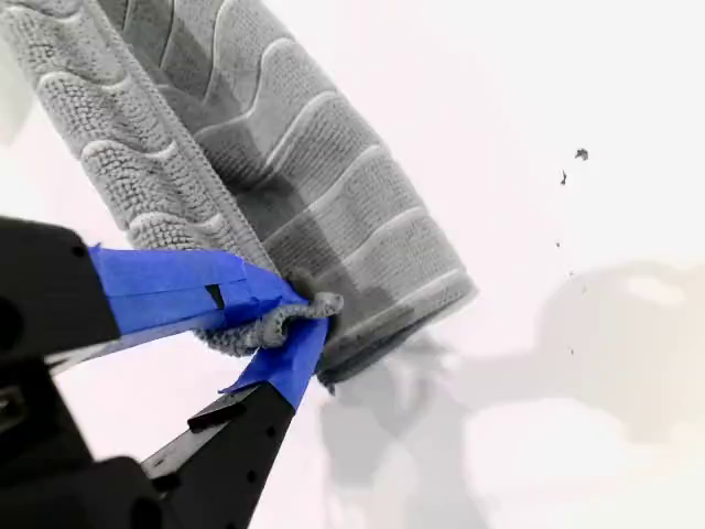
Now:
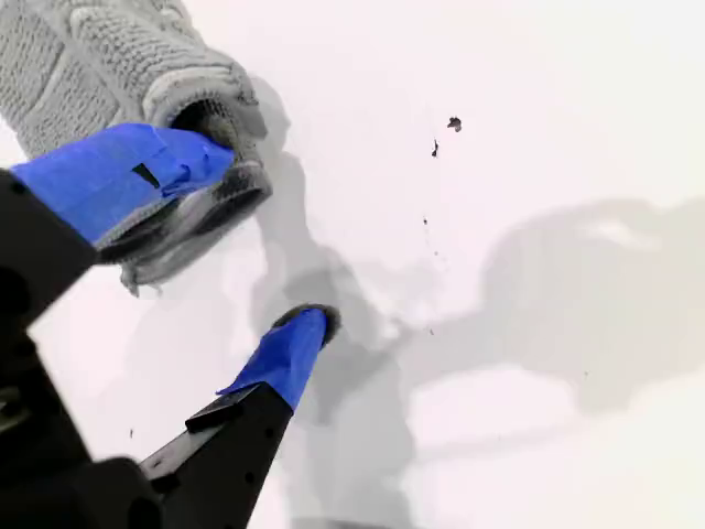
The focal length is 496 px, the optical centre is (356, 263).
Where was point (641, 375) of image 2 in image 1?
out of view
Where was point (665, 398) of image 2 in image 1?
out of view
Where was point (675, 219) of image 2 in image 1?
out of view
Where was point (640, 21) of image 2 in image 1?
out of view
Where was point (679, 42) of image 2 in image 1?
out of view
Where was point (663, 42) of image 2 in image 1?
out of view
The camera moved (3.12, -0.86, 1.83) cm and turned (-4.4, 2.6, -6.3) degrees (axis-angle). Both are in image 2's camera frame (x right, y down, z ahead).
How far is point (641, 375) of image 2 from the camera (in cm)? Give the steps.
In image 1: out of view, so can't triangulate
Depth ≈ 13.4 cm
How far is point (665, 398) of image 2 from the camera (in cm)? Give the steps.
In image 1: out of view, so can't triangulate
Depth ≈ 13.2 cm
